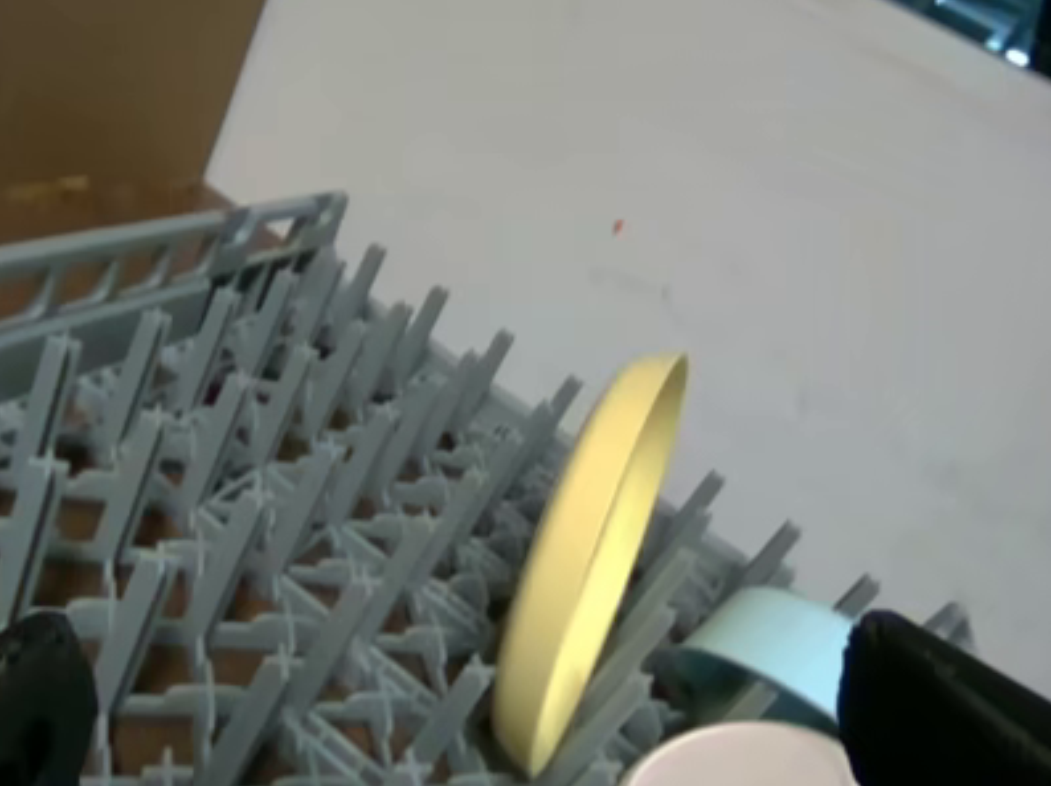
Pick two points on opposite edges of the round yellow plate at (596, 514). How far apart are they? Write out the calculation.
Physical span ≈ 15.6 cm
Edge pixels: (512, 756), (651, 359)
Apparent span = sqrt((651 - 512)^2 + (756 - 359)^2) = 421 px
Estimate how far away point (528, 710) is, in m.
0.302
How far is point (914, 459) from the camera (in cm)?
57.0
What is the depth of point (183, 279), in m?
0.495
